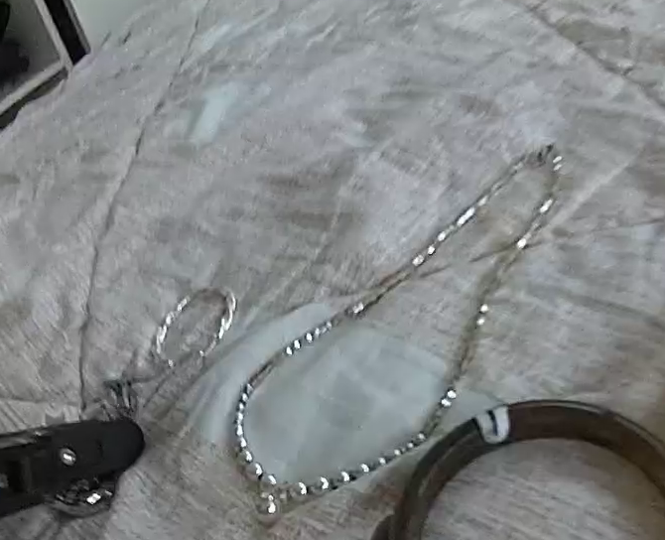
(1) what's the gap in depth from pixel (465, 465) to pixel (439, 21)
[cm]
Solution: 26.6 centimeters
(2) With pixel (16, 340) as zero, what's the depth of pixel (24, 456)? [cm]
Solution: -11.5 centimeters
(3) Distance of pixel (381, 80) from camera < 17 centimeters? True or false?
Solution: false
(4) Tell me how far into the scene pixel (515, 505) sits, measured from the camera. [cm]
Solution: 13.2 centimeters
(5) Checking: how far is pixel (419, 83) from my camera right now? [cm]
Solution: 32.8 centimeters
